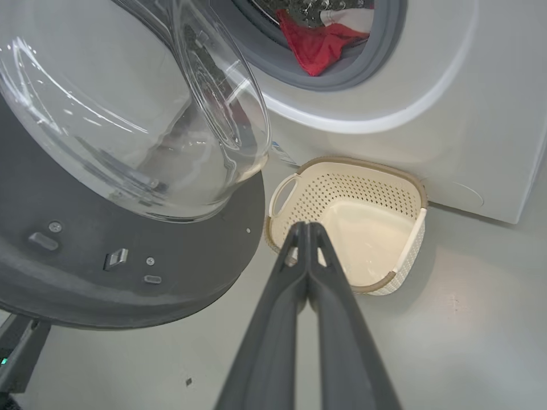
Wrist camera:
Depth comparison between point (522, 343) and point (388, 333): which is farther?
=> point (388, 333)
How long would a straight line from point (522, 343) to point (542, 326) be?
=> 1.6 inches
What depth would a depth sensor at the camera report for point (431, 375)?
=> 16.4 inches
